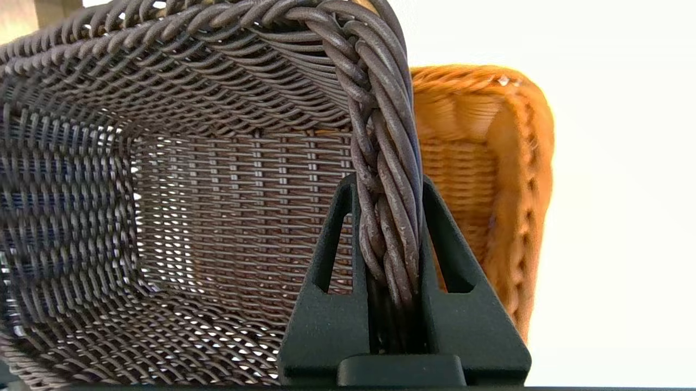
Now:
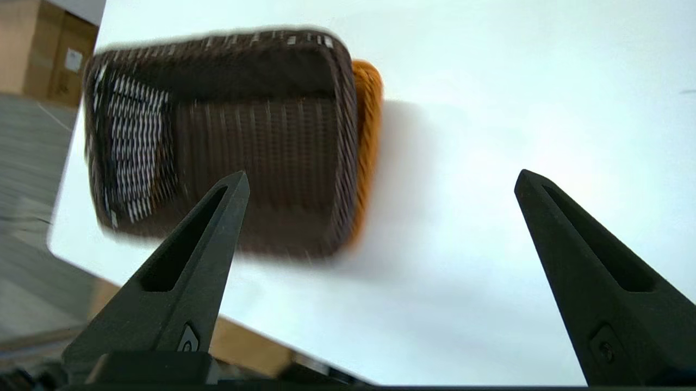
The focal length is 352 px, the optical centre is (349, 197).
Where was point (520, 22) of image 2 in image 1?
out of view
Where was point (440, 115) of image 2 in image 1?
[621, 90]
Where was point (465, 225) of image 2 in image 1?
[680, 279]
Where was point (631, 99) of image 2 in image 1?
out of view
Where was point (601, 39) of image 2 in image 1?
out of view
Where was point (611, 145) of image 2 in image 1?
out of view
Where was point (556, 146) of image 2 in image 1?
out of view
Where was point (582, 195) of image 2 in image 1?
out of view
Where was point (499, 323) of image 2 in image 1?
out of view
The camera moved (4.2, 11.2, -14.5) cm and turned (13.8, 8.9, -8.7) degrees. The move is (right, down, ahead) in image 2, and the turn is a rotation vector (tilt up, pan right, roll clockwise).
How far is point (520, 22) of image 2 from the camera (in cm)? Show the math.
Match in image 1: out of view, so can't triangulate
Depth by eye: about 39.0 cm
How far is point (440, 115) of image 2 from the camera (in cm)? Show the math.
Match in image 1: (621, 90)
Lens distortion: small
Without the rotation = (621, 90) rotated by (-13.8, -8.9, 8.7) degrees = (542, 216)
Shift in x = 542 - 440 = 102 px
Pixels from centre = 542 - 349 = 193 px
Depth = (focal length * move right - pixels from centre * move ahead) / shift = (352 * 4.2 - 193 * (-14.5)) / 102 = (1478.4 - (-2798.5)) / 102 = 4276.9 / 102 = 41.9 cm
